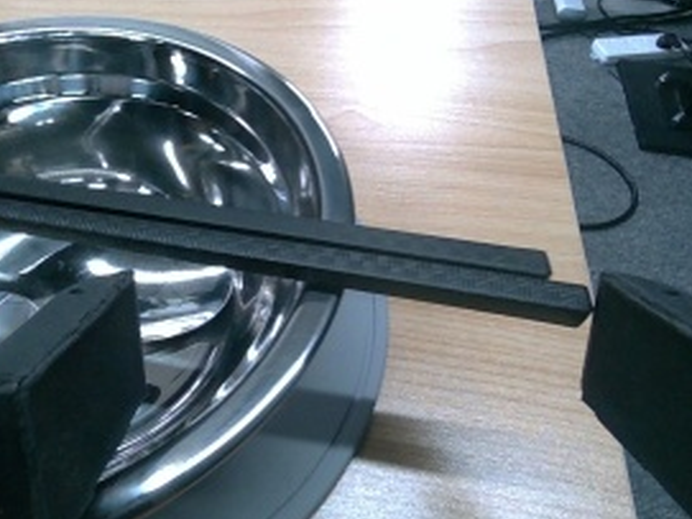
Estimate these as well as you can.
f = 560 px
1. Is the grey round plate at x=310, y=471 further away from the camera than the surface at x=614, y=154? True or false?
False.
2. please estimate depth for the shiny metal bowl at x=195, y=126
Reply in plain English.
By my estimate, the shiny metal bowl at x=195, y=126 is 15.3 cm from the camera.
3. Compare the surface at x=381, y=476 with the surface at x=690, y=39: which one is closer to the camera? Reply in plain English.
Of the surface at x=690, y=39 and the surface at x=381, y=476, the one nearer the lens is the surface at x=381, y=476.
